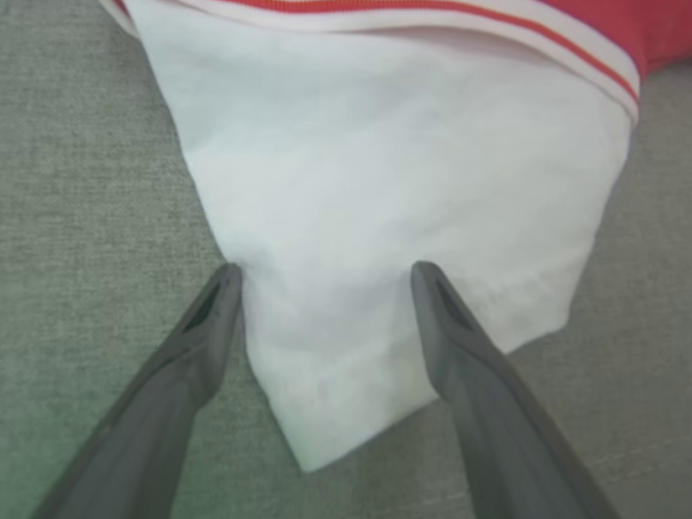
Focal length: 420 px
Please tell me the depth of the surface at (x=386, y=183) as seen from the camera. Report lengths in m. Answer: Around 0.121 m
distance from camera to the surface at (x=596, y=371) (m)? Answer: Around 0.133 m
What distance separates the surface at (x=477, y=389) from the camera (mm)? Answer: Around 75 mm
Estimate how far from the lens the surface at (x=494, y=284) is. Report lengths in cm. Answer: Around 12.1 cm
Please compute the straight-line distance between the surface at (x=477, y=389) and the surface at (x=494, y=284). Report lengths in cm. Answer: Around 5.2 cm
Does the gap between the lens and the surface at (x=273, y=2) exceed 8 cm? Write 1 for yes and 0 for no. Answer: 1
